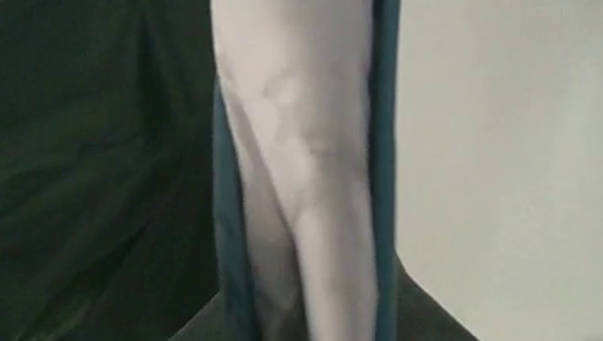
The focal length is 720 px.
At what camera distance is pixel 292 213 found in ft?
0.267

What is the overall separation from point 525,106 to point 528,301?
0.405 ft

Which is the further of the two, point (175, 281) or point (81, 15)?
point (81, 15)

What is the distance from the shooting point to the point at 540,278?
38.3 centimetres

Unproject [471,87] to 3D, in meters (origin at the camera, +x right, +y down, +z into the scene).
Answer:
(0.110, -0.054, 0.461)

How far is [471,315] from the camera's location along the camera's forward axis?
392 mm

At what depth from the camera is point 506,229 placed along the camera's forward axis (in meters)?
0.406

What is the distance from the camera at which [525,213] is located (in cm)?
40.4

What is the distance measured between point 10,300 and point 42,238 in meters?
0.051

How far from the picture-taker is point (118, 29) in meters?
0.538

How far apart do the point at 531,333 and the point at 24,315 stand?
274 millimetres

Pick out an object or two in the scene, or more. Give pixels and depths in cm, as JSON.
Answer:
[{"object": "bag", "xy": [39, 194], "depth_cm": 51.2}]

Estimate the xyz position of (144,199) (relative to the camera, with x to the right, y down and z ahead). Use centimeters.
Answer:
(-9.3, 1.7, 43.8)

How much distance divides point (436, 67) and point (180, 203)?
0.194 m

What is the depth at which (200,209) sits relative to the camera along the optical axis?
0.426 meters

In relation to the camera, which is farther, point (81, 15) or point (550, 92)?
point (81, 15)

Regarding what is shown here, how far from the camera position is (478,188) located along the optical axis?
426 millimetres
